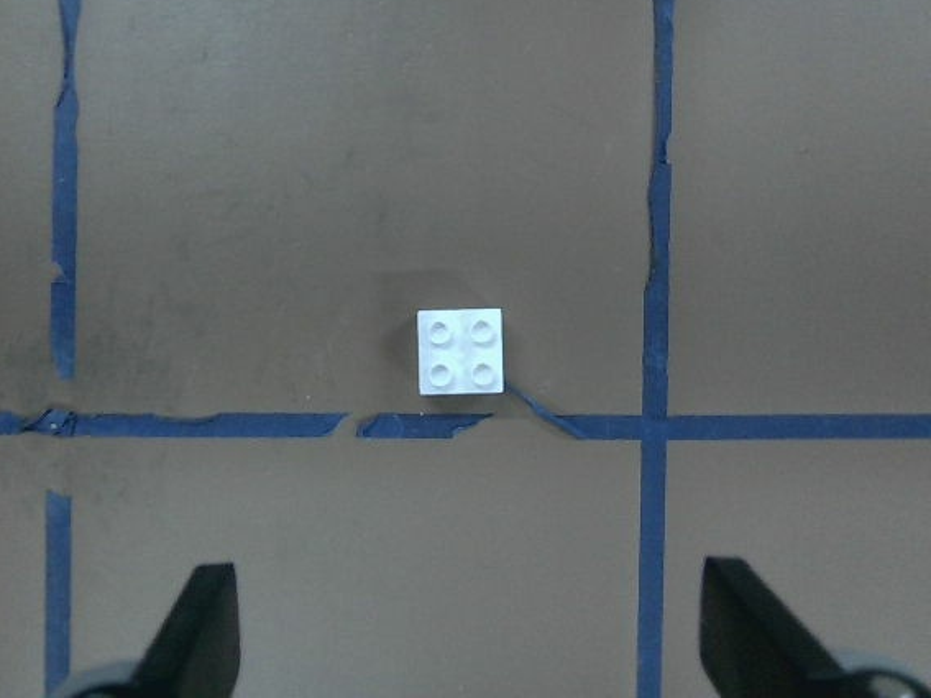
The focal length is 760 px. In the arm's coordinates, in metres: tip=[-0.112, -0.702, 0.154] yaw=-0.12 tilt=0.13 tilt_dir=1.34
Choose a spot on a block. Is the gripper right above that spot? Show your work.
Block: at (458, 340)
Spot straight below the gripper: (436, 463)
Gap right in the image ≈ 0.008 m
Gap up in the image ≈ 0.049 m
Image right, in the arm's axes = (cos(yaw), sin(yaw)) = (cos(-0.12), sin(-0.12)) = (0.993, -0.120)
Image up, in the arm's axes = (-sin(yaw), cos(yaw)) = (0.120, 0.993)
Move = gap right × image right + gap up × image up = 0.008 × (0.993, -0.120) + 0.049 × (0.120, 0.993) = (0.014, 0.048) m
New position = tip + move = (-0.112, -0.702) + (0.014, 0.048) = (-0.098, -0.654) m
Distance to move = √(0.014² + 0.048²) = 0.050 m
Lined up (within 0.02 m)? 0.050 ≥ 0.02, so no
